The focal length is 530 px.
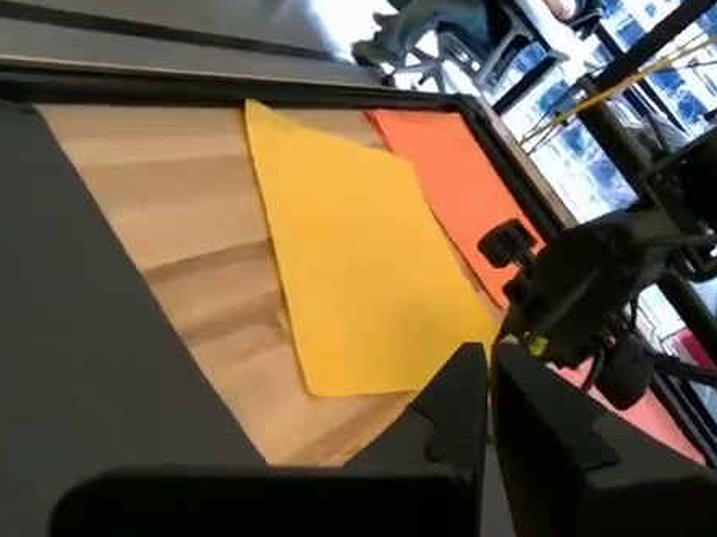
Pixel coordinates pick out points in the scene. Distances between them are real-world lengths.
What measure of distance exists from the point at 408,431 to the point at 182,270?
0.35 m

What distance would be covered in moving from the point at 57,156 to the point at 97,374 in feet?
0.54

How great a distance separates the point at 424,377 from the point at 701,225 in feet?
0.87

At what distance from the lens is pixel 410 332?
0.51 meters

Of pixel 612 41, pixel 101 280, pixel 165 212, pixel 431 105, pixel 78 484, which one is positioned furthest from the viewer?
pixel 612 41

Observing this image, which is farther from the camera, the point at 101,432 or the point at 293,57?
the point at 293,57

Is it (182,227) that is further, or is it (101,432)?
(182,227)

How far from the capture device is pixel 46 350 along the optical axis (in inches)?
12.36

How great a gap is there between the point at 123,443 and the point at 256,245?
7.53 inches

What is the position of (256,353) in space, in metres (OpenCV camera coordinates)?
(-0.073, 0.062, 0.393)

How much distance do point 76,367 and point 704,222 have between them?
0.40 m

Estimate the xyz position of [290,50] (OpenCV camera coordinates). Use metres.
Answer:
(-0.291, -0.961, 2.381)

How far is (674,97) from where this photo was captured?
2656 millimetres

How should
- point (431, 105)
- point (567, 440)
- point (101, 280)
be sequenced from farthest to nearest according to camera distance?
point (431, 105), point (101, 280), point (567, 440)

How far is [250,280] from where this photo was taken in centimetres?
42.6

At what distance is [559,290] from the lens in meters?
0.34

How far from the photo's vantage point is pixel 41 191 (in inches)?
14.41

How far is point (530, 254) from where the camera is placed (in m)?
0.45

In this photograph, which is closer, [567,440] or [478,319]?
[567,440]

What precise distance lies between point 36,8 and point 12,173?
64.35 inches

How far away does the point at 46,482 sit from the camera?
279 mm

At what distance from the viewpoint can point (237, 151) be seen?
0.50 m

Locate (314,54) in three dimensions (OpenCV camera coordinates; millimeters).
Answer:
(-192, -988, 2472)
